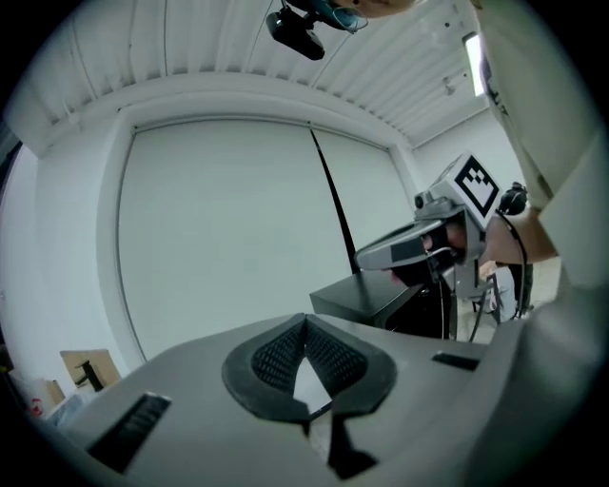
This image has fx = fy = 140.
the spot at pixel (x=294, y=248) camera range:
1.10m
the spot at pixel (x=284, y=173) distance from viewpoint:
1.18m
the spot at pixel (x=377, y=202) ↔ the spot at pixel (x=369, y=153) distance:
0.90m
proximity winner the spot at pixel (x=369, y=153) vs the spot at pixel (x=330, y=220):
The spot at pixel (x=330, y=220)
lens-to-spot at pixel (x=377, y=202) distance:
1.71m
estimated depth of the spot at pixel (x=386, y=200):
1.84m
